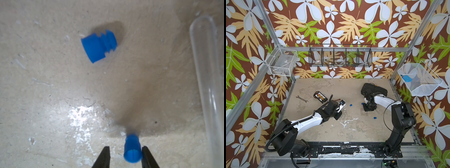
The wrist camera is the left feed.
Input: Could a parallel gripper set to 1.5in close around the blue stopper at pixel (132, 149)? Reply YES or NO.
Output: YES
